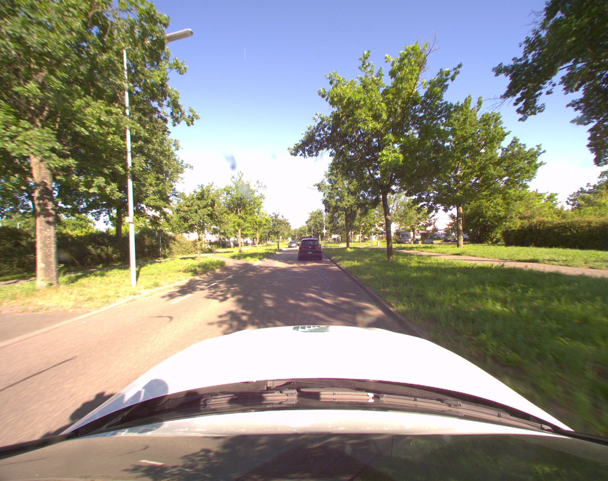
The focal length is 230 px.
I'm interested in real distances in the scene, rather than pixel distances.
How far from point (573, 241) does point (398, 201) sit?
56.0 feet

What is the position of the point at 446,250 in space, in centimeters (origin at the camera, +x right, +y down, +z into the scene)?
(958, 80, 1579)

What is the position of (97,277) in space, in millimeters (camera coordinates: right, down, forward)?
(-8961, 1621, 9690)

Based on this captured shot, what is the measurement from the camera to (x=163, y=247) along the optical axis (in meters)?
24.6

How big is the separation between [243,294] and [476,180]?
20429mm

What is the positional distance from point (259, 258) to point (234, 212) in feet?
33.2

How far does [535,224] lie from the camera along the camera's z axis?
19146 mm

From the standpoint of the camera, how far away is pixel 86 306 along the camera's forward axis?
611 cm

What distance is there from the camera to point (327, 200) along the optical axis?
72.9 ft

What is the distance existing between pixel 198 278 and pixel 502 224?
32184mm

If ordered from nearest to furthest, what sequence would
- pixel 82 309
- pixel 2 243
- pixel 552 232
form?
pixel 82 309
pixel 2 243
pixel 552 232

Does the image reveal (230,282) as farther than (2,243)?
No

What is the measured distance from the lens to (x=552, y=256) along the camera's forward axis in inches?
389

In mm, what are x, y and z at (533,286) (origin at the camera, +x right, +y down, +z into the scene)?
(4975, 1036, 5031)

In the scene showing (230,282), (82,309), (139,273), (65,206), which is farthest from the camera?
(65,206)

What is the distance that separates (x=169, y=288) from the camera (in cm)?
856

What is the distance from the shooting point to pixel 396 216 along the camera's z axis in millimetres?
28116

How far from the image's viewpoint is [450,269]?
25.8 ft

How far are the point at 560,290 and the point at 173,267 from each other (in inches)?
591

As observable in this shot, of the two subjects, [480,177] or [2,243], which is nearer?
[2,243]

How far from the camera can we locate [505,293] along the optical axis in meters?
4.65

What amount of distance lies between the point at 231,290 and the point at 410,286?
211 inches
